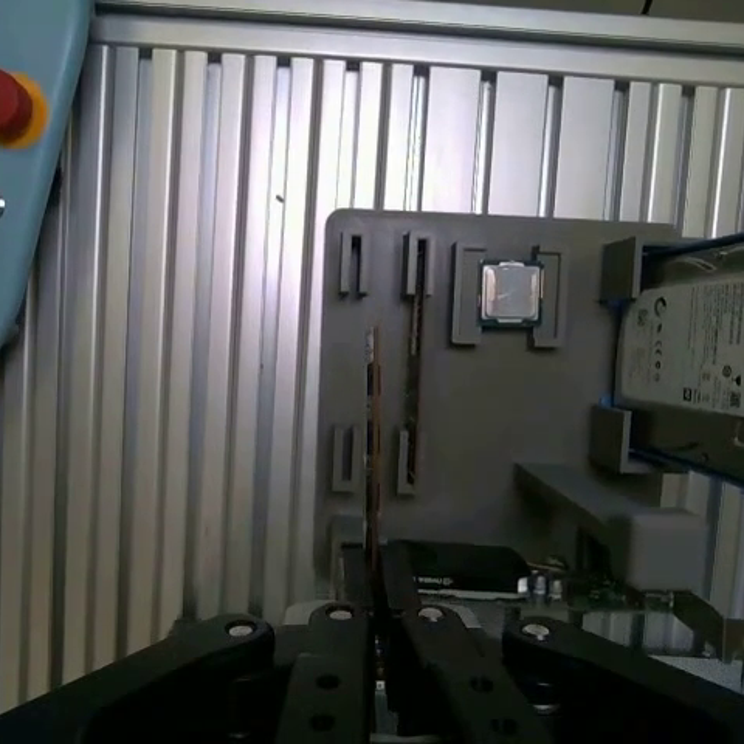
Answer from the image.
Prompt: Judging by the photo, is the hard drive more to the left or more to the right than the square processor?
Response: right

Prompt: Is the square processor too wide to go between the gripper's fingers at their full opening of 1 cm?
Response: Yes.

